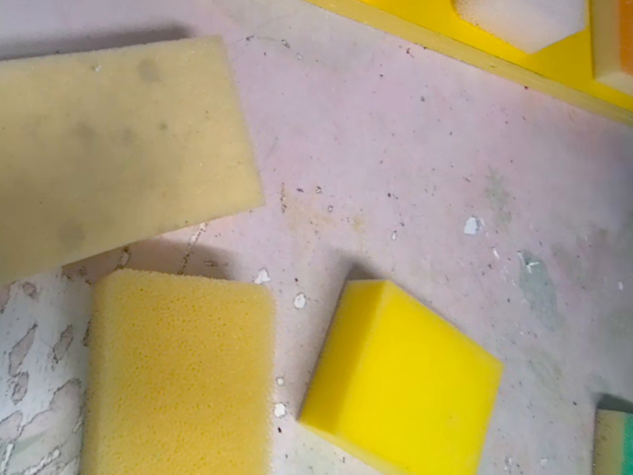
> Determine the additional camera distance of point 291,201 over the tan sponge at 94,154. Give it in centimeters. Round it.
8 cm
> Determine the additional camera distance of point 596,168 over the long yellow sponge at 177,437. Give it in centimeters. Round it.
24 cm
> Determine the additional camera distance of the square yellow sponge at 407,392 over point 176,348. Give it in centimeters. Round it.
7 cm
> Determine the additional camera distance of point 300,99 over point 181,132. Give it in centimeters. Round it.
7 cm
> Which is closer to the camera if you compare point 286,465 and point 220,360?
point 220,360
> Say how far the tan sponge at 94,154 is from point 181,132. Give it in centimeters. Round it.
4 cm
